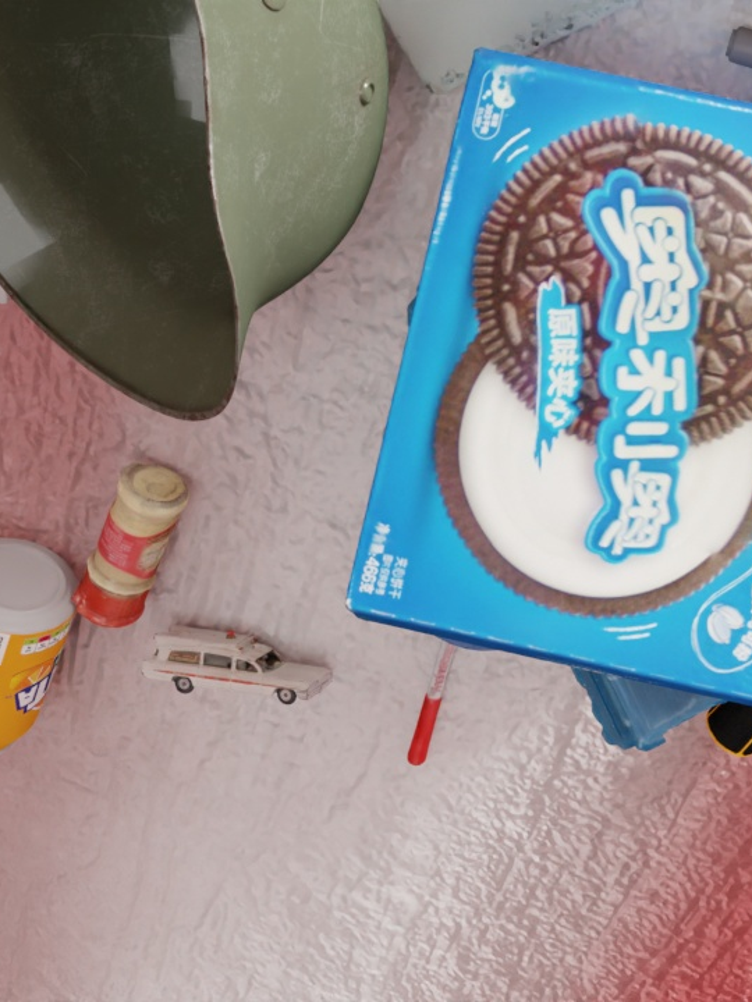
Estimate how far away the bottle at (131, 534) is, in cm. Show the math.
Opposite edges: (162, 463), (100, 626)
Real span ≈ 10.4 cm
Apparent span = √((162 - 100)² + (626 - 463)²) = 174 px
Focal length ≈ 1280 px
Depth = focal length · real span / apparent span = 1280 · 10.4 / 174 = 76.5 cm
